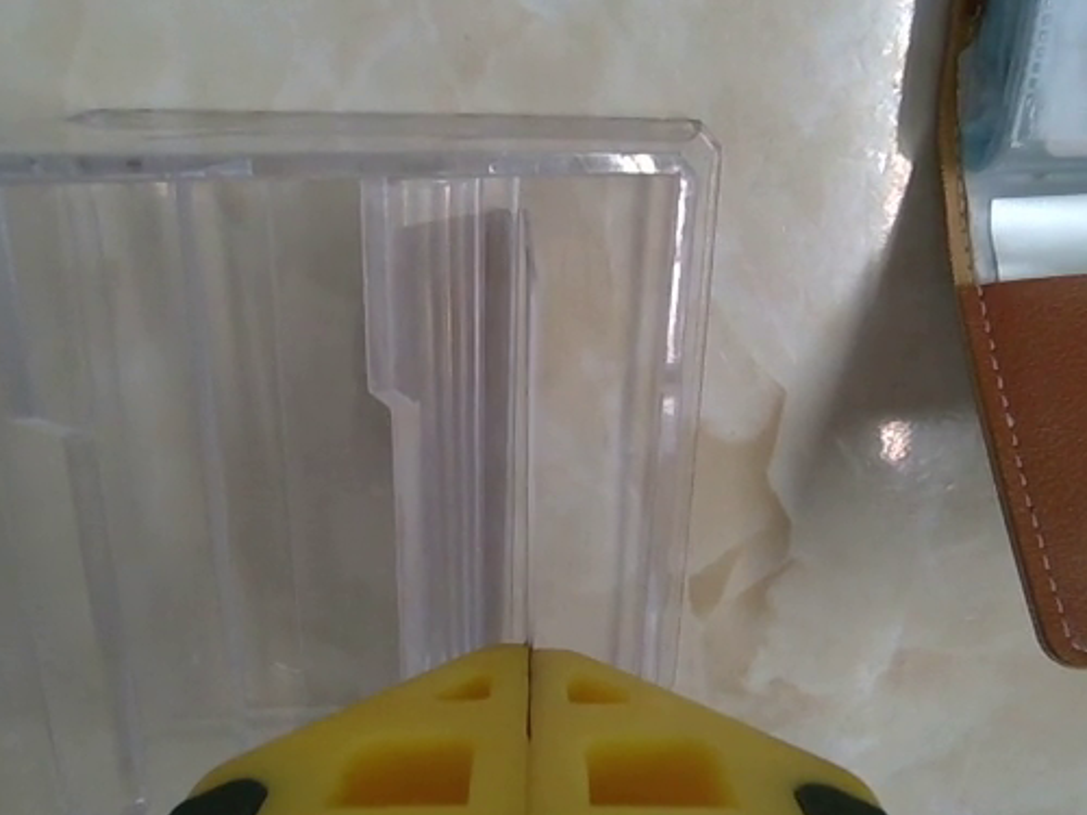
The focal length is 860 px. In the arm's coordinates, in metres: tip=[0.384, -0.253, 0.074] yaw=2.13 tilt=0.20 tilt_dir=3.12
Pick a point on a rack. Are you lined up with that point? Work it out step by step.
Rack: pixel (279, 461)
Spot straight below the gripper: (495, 484)
Offset right in the picture ≈ -0.036 m
Offset up in the picture ≈ 0.006 m
Picture right, in the arm's axes = (cos(yaw), sin(yaw)) = (cos(2.13), sin(2.13)) = (-0.531, 0.848)
Picture up, in the arm's axes = (-sin(yaw), cos(yaw)) = (-0.848, -0.531)
Move = offset right * picture right + offset up * picture up = -0.036 * (-0.531, 0.848) + 0.006 * (-0.848, -0.531) = (0.014, -0.034) m
Target = tip + move = (0.384, -0.253) + (0.014, -0.034) = (0.398, -0.287) m
Distance to move = sqrt(0.014^2 + (-0.034)^2) = 0.037 m
Lined up (within 0.02 m)? 0.037 >= 0.02, so no
